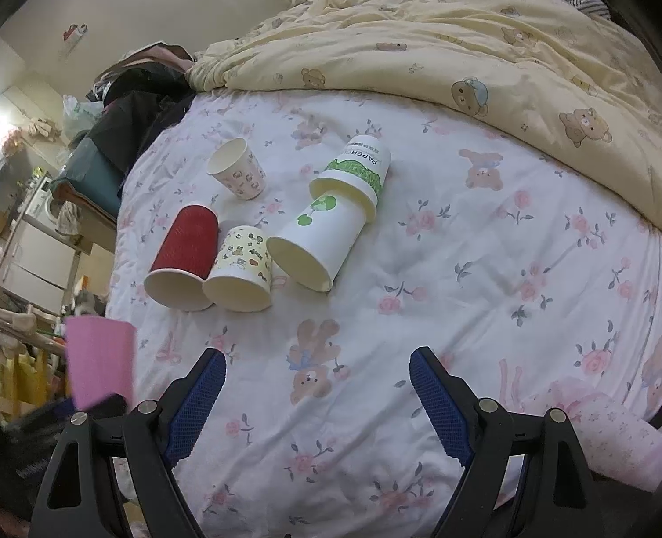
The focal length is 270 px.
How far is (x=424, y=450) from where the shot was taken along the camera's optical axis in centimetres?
16.0

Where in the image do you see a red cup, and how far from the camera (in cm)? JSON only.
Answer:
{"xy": [183, 259], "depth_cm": 25.8}

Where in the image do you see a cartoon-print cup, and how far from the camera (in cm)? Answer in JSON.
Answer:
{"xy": [240, 268], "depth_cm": 23.7}

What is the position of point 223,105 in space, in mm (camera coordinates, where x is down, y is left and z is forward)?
(-428, 271, 570)

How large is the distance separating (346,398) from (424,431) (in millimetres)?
69

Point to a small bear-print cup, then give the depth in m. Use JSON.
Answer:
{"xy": [237, 169], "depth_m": 0.314}

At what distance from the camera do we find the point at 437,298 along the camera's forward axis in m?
0.22

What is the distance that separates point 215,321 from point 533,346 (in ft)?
1.05

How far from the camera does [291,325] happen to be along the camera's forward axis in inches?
10.05

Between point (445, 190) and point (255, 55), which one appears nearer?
point (445, 190)

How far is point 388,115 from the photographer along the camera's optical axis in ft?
1.07

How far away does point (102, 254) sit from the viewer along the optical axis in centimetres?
152.1

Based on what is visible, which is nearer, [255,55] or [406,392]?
[406,392]

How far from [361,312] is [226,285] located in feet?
0.42

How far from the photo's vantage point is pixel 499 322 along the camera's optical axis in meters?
0.19

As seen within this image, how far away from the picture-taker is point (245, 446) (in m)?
0.21

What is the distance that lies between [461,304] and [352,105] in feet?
1.08

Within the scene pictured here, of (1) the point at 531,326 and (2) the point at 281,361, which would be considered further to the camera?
(2) the point at 281,361

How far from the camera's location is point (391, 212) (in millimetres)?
272

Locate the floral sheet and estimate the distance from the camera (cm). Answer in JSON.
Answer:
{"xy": [482, 268], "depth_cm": 21.2}

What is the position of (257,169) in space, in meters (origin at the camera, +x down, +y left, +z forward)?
(-0.137, 0.099, 0.345)

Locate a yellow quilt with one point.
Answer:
[482, 52]
